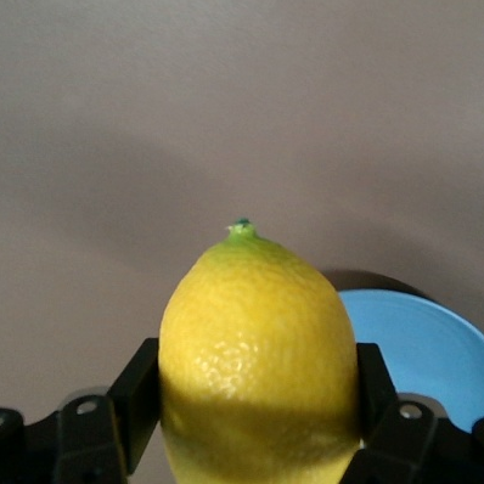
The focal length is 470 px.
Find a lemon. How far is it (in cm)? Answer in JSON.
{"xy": [258, 355], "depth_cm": 12.2}
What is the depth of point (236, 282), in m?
0.135
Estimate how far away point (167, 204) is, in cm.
31.1
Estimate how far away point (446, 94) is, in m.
0.285
